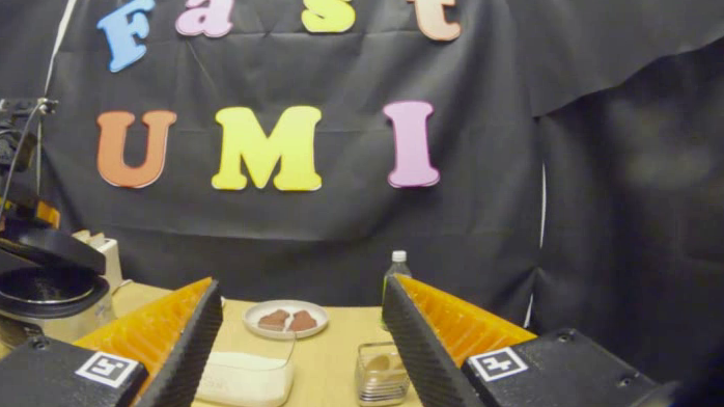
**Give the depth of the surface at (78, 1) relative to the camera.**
74.8 centimeters

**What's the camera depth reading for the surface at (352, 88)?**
101.5 centimeters

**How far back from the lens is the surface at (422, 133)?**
100.6 centimeters

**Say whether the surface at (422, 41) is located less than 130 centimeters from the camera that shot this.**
yes

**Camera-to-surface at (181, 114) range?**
93.1 centimeters

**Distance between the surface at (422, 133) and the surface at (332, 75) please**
36.3 centimeters

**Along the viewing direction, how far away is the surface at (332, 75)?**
100.6 centimeters

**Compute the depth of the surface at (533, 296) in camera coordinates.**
100.9 centimeters

